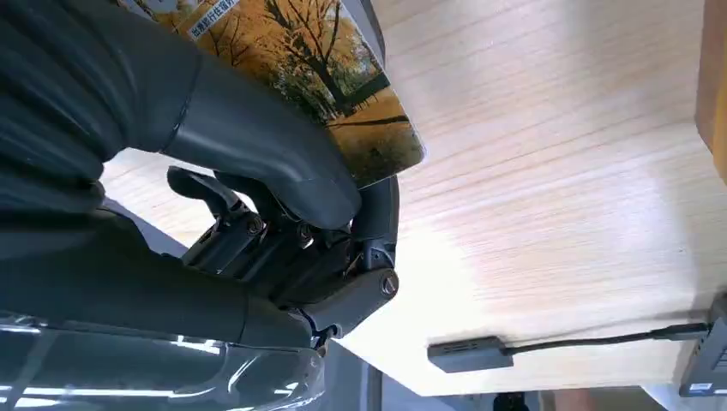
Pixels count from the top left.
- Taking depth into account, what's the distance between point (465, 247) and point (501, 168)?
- 6.9 cm
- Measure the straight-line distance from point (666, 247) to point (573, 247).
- 4.8 cm
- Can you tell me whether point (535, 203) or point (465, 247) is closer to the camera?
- Point (535, 203)
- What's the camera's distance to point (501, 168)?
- 15.8 cm
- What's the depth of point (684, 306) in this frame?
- 26.5 cm
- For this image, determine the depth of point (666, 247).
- 20.1 cm
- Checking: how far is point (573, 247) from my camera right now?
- 20.8 cm
